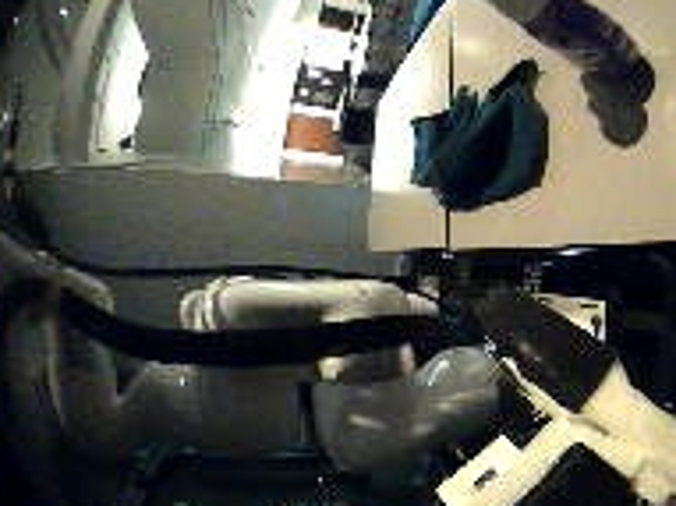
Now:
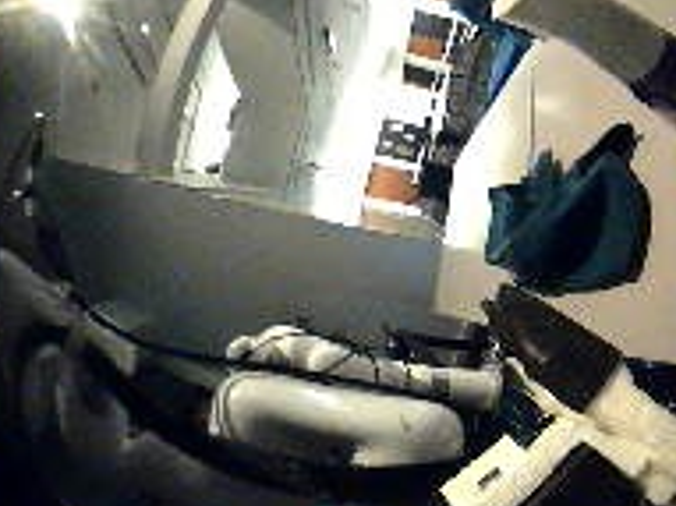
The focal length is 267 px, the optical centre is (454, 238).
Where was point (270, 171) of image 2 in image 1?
[185, 136]
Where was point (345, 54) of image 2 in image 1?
[259, 1]
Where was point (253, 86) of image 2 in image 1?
[164, 48]
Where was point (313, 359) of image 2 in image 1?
[262, 300]
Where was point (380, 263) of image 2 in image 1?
[307, 215]
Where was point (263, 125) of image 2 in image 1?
[176, 88]
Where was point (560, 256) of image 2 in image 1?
[477, 171]
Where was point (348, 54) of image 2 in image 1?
[263, 0]
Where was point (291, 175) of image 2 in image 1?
[206, 136]
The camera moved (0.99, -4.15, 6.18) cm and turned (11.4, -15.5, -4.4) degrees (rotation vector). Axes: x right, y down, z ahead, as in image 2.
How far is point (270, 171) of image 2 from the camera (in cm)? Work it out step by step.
Same point in image 1: (185, 136)
Lens distortion: too large to triangulate
Estimated depth: about 272.8 cm
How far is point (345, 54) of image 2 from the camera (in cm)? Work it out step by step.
Same point in image 1: (259, 1)
Lens distortion: too large to triangulate
Estimated depth: about 326.2 cm
